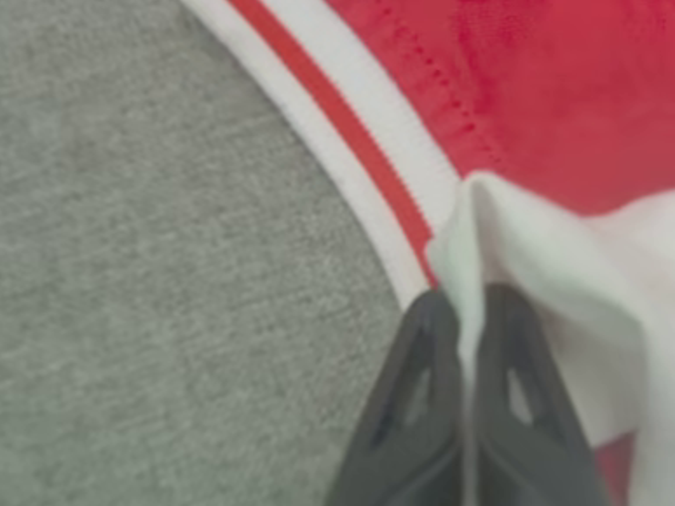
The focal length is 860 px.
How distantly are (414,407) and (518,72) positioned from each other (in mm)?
56

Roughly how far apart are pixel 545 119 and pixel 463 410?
5.0 cm

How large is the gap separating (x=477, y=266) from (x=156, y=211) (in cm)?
4.8

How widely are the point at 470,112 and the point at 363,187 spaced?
0.018m

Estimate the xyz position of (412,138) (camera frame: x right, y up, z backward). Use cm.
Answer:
(1.1, 1.6, -11.7)

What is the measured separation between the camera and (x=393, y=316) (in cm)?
10.9

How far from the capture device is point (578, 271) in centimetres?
9.3

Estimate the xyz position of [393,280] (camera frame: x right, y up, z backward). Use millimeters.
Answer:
(7, -3, -110)

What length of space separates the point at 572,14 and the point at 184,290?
0.067 m

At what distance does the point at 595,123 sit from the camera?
4.54 inches

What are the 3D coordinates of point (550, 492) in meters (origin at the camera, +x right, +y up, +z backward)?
(0.018, -0.021, -0.071)

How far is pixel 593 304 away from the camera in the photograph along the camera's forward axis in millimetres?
92

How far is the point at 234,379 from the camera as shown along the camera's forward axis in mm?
109

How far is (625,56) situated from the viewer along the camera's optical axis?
0.389 feet

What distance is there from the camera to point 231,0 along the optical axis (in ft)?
0.428

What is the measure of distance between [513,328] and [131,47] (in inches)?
3.10

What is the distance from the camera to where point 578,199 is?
0.110 m

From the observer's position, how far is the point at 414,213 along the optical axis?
0.113 m
